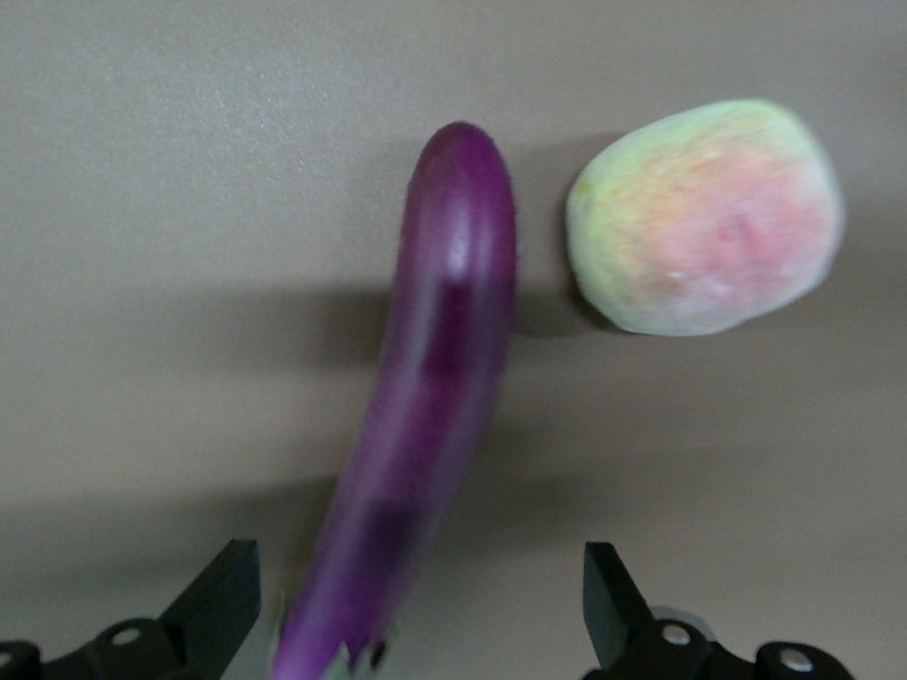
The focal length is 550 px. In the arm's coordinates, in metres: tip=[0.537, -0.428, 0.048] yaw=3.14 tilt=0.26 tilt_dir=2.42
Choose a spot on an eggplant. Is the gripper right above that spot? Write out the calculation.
Eggplant: at (448, 329)
Going straight down, the gripper lands at: (415, 517)
Error right in the picture ≈ 0.013 m
Error up in the picture ≈ 0.065 m
Picture right, in the arm's axes = (cos(yaw), sin(yaw)) = (cos(3.14), sin(3.14)) = (-1.000, 0.002)
Picture up, in the arm's axes = (-sin(yaw), cos(yaw)) = (-0.002, -1.000)
Move = error right × picture right + error up × picture up = 0.013 × (-1.000, 0.002) + 0.065 × (-0.002, -1.000) = (-0.013, -0.065) m
Target = tip + move = (0.537, -0.428) + (-0.013, -0.065) = (0.524, -0.493) m
Distance to move = √((-0.013)² + (-0.065)²) = 0.066 m
Lined up (within 0.02 m)? 0.066 ≥ 0.02, so no
